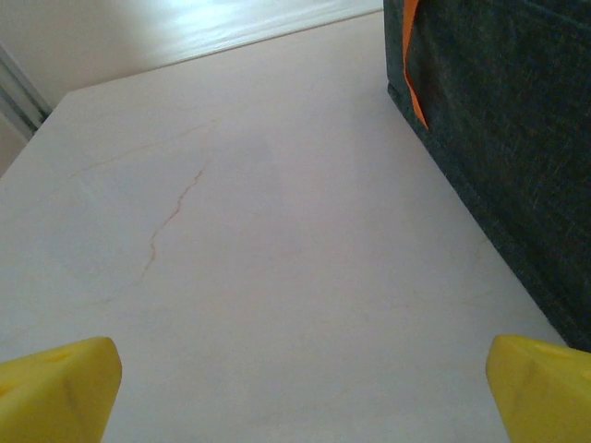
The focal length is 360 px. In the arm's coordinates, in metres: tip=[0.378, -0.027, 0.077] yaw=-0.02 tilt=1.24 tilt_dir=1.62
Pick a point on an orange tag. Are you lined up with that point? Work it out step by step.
Orange tag: at (409, 24)
Going straight down, the gripper lands at: (334, 427)
Gap right in the picture: about 0.064 m
Gap up in the picture: about 0.176 m
Picture right, in the arm's axes = (cos(yaw), sin(yaw)) = (cos(-0.02), sin(-0.02)) = (1.000, -0.020)
Picture up, in the arm's axes = (-sin(yaw), cos(yaw)) = (0.020, 1.000)
Move = gap right * picture right + gap up * picture up = 0.064 * (1.000, -0.020) + 0.176 * (0.020, 1.000) = (0.068, 0.175) m
Goal = tip + move = (0.378, -0.027) + (0.068, 0.175) = (0.446, 0.148) m
Length of the move = sqrt(0.068^2 + 0.175^2) = 0.188 m
Lined up (within 0.02 m)? 0.188 >= 0.02, so no
